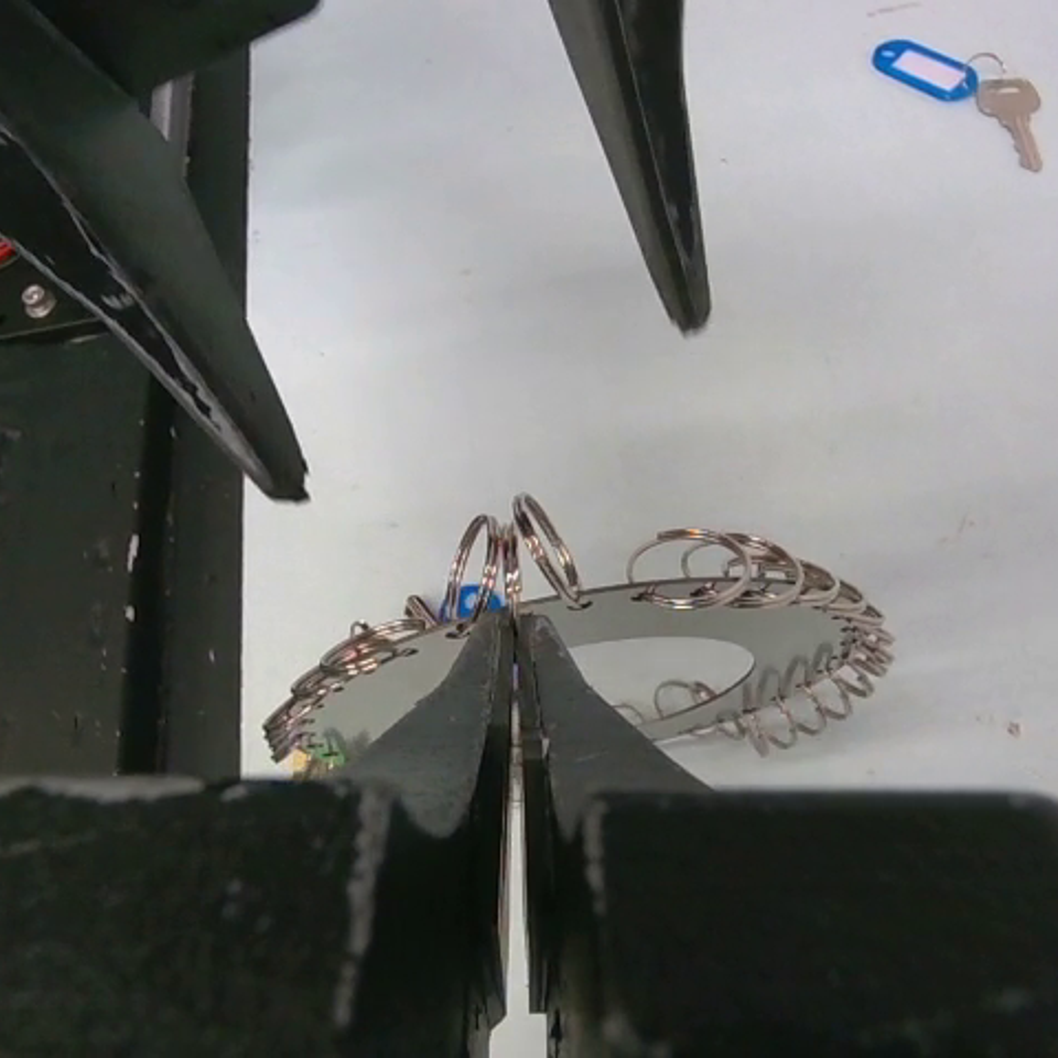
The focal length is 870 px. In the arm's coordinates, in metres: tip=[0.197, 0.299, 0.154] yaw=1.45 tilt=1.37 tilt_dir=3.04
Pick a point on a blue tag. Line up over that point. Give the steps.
Blue tag: at (937, 76)
Where the gripper would land: (563, 790)
Error right in the picture ≈ 0.174 m
Error up in the picture ≈ 0.301 m
Picture right, in the arm's axes = (cos(yaw), sin(yaw)) = (cos(1.45), sin(1.45)) = (0.121, 0.993)
Picture up, in the arm's axes = (-sin(yaw), cos(yaw)) = (-0.993, 0.121)
Move = error right × picture right + error up × picture up = 0.174 × (0.121, 0.993) + 0.301 × (-0.993, 0.121) = (-0.278, 0.209) m
Goal = tip + move = (0.197, 0.299) + (-0.278, 0.209) = (-0.081, 0.508) m
Distance to move = √((-0.278)² + 0.209²) = 0.348 m
Lined up already (within 0.02 m)? 0.348 ≥ 0.02, so no
